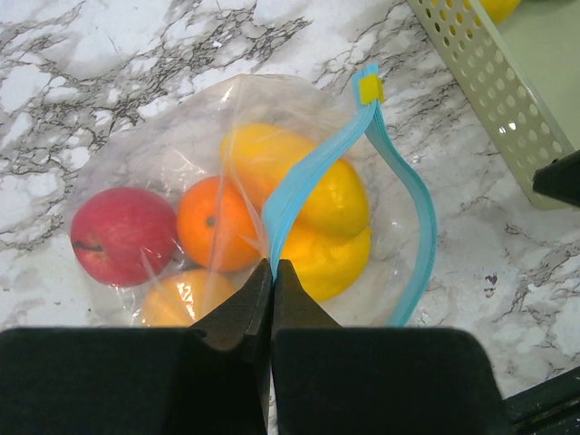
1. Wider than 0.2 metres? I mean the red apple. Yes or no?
no
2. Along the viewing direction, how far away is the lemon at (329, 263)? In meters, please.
0.238 metres
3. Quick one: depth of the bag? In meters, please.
0.270 metres
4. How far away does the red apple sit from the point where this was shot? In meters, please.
0.261 metres
